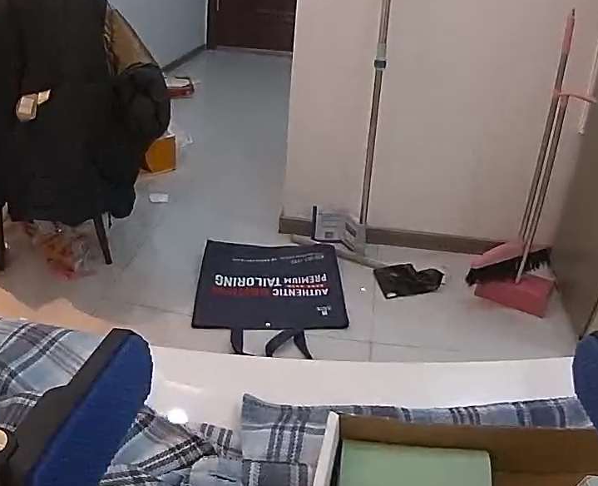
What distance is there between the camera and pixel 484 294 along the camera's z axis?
1.496m

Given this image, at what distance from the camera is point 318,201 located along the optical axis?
1706mm

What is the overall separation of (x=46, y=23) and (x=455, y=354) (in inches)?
52.94

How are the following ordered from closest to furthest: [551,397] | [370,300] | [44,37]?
[551,397] → [44,37] → [370,300]

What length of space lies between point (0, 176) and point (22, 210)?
11.2 centimetres

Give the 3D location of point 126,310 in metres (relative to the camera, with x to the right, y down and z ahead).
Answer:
(-0.498, 0.201, 1.412)

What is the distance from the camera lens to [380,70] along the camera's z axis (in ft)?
4.611

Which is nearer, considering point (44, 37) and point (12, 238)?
point (44, 37)

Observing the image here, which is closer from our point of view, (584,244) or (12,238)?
(584,244)

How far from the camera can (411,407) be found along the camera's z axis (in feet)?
0.931

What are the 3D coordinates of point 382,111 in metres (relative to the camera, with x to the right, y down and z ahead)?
(0.249, -0.395, 1.496)

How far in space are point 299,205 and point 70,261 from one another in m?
0.785

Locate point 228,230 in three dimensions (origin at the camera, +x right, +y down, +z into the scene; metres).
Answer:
(-0.248, -0.043, 1.786)

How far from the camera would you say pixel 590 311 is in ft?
4.108

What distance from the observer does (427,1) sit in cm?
130.1

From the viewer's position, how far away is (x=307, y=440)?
0.830 feet

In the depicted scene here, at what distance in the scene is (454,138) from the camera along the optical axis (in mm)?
1495

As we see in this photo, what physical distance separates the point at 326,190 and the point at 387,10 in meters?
0.617

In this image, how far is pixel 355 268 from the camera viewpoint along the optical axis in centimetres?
162.8

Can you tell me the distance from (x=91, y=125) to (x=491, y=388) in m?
1.134

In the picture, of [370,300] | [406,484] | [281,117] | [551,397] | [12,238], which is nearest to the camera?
[406,484]

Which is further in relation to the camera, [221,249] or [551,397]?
[221,249]

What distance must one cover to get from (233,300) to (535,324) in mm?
891
